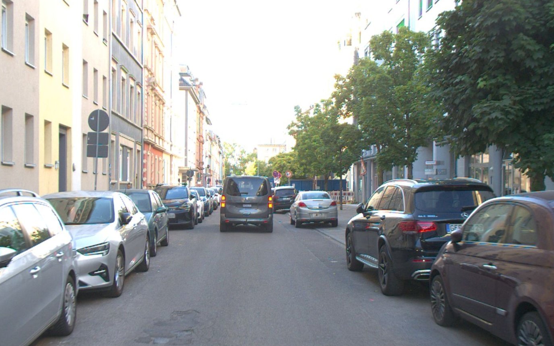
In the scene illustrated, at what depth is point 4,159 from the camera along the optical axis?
678 inches

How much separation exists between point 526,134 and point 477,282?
7412mm

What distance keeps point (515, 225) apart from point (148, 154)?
37.6m

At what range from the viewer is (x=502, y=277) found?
5934 mm

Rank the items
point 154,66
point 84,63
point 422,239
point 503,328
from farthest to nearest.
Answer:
point 154,66 → point 84,63 → point 422,239 → point 503,328

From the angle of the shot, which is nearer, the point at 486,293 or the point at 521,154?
the point at 486,293

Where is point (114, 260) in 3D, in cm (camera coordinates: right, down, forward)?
(-220, 113, 877)

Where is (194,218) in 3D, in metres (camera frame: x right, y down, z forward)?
(-3.14, 1.66, 24.79)

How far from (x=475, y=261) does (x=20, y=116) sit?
14.7 metres

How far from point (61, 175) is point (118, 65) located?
11.2 m

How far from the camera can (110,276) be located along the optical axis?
28.3 ft

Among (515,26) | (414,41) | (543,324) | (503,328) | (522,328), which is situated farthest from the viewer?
(414,41)

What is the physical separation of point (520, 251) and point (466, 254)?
114 cm

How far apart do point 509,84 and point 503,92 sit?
109 inches

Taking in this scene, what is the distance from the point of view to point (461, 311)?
728 centimetres

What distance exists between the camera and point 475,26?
1253cm

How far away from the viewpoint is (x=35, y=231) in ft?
19.5

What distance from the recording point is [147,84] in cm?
4165

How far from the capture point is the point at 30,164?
19.0m

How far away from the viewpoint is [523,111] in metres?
12.6

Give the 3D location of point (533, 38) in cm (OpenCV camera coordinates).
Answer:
(491, -245, 1271)

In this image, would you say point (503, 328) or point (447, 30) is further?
point (447, 30)

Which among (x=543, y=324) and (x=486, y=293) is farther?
(x=486, y=293)
